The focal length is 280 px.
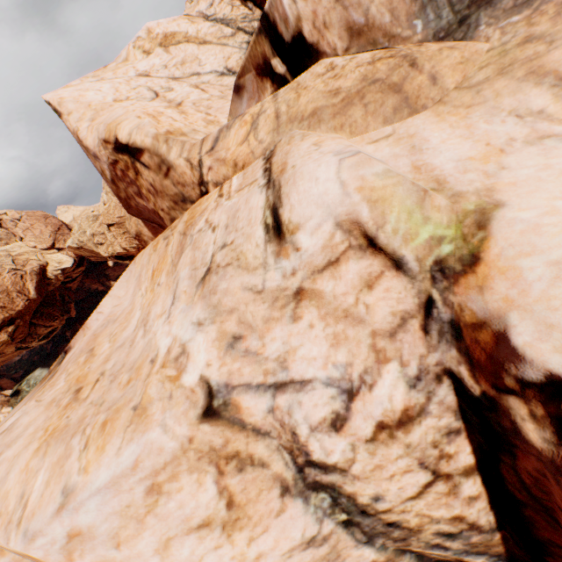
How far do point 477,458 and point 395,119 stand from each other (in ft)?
23.6

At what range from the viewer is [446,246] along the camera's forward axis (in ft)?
14.7

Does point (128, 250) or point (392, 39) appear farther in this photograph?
point (128, 250)

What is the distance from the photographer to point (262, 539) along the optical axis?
512 centimetres

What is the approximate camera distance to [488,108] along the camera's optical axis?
5.48 metres

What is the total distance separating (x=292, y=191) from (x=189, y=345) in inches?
141

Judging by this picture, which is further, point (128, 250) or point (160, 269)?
point (128, 250)

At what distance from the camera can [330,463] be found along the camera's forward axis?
5090 mm

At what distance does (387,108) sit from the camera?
6.68 meters

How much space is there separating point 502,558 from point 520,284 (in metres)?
5.66

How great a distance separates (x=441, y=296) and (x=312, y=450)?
3.52 m

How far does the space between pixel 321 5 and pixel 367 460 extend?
10391mm

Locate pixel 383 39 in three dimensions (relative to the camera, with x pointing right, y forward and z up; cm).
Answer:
(270, 742, 637)

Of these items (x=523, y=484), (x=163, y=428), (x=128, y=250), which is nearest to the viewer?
(x=523, y=484)

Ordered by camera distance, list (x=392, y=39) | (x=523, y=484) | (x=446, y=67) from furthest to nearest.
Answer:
(x=392, y=39), (x=446, y=67), (x=523, y=484)

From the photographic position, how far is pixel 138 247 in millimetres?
65312

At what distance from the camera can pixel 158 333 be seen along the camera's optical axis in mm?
6422

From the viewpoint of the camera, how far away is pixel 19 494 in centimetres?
512

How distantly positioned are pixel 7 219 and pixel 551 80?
359 feet

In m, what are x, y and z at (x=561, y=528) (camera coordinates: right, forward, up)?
(3.92, 3.93, -3.46)

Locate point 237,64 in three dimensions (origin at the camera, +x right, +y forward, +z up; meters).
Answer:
(-2.50, 16.19, 12.47)

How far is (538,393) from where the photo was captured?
3.46 meters
